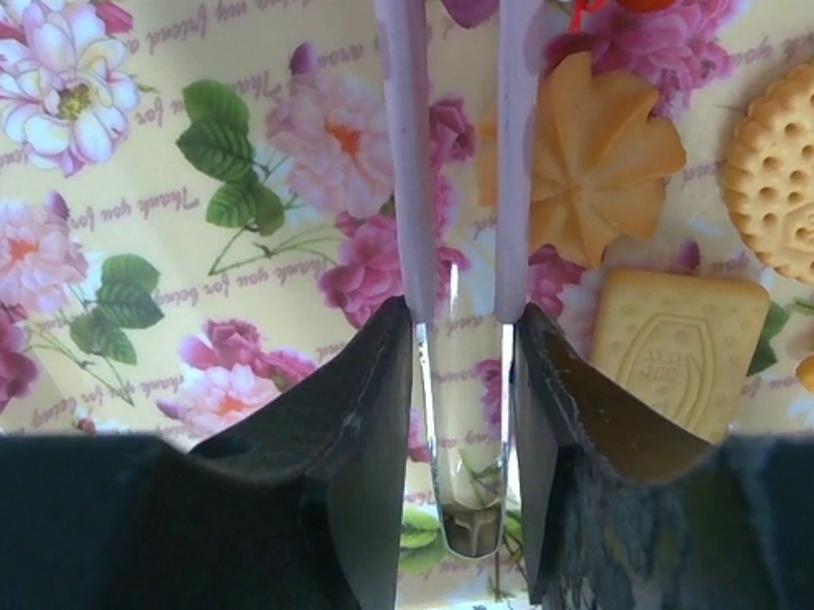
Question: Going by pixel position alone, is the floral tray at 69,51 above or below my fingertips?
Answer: Above

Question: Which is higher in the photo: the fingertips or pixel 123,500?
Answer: The fingertips

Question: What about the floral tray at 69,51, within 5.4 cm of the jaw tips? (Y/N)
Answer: N

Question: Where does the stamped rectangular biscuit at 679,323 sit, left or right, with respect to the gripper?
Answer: Right

